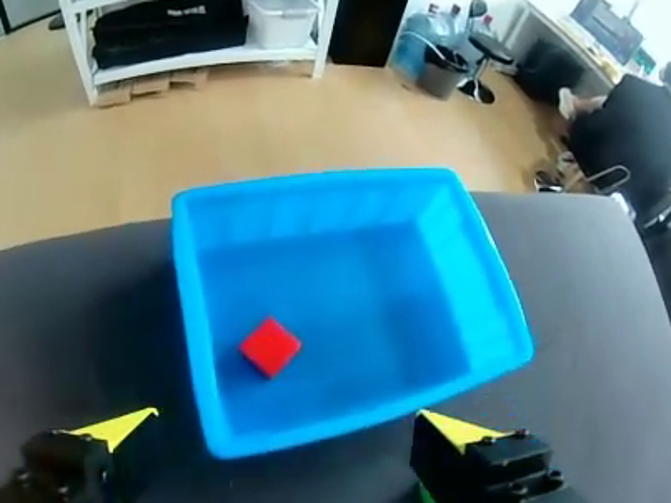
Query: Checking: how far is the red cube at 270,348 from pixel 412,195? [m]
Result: About 0.170m apart.
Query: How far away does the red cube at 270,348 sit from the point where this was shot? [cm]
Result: It's 21.4cm away.
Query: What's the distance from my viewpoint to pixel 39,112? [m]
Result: Pixel 39,112 sits about 1.155m away.
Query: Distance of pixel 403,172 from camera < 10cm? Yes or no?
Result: no
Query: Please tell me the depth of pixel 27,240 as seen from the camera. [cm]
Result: Its depth is about 87.2cm.
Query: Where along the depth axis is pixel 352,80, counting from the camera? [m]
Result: Somewhere near 1.645m.
